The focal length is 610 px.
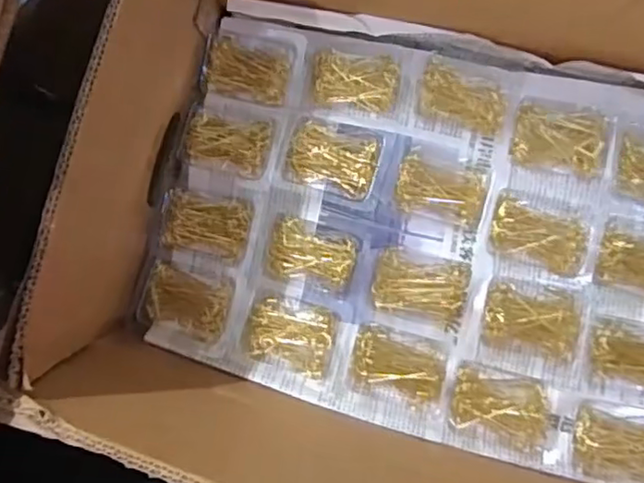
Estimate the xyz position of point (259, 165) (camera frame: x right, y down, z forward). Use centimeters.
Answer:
(-5.5, -6.7, 52.4)

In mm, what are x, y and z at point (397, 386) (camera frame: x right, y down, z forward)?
(59, 116, 524)

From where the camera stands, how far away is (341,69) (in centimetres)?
51.5

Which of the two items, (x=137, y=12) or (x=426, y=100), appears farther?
(x=426, y=100)

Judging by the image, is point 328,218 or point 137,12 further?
point 328,218

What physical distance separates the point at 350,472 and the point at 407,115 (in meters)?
0.283

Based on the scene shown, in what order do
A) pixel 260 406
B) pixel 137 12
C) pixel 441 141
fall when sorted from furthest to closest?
pixel 441 141
pixel 260 406
pixel 137 12

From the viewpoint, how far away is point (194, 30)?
0.483 m

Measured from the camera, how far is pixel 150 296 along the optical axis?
53.2 cm

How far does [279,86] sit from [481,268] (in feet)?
0.743

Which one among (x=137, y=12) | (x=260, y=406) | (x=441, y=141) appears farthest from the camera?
(x=441, y=141)

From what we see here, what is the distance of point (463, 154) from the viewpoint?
0.538 metres

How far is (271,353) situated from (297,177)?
14.9 centimetres

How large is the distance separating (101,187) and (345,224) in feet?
0.716

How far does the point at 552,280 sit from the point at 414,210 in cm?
12.3

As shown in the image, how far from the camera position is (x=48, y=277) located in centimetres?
33.6

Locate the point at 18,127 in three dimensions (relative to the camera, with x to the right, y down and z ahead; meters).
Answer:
(-0.253, -0.094, 0.476)

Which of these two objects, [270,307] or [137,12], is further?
[270,307]

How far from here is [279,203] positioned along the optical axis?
21.28 inches

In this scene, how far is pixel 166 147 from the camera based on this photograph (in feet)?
1.723

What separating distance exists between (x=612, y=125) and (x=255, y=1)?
1.010 feet

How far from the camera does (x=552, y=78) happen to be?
1.730 feet

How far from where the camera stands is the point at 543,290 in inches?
20.90
